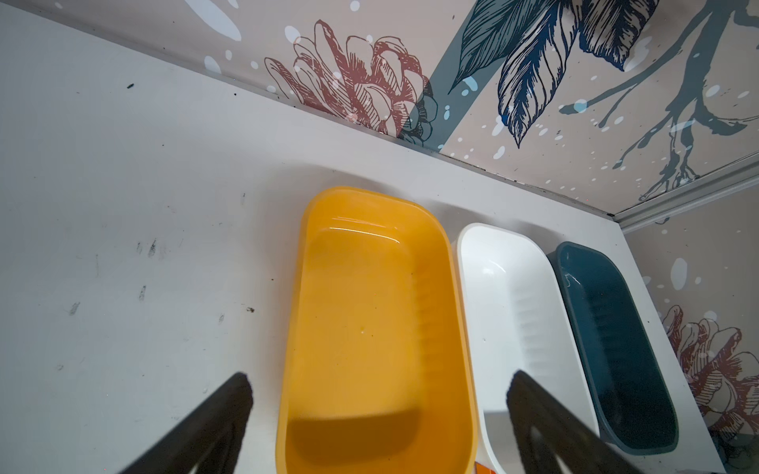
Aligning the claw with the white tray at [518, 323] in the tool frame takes 0.196 m right and 0.187 m down.
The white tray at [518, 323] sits 0.347 m from the gripper's fingertips.
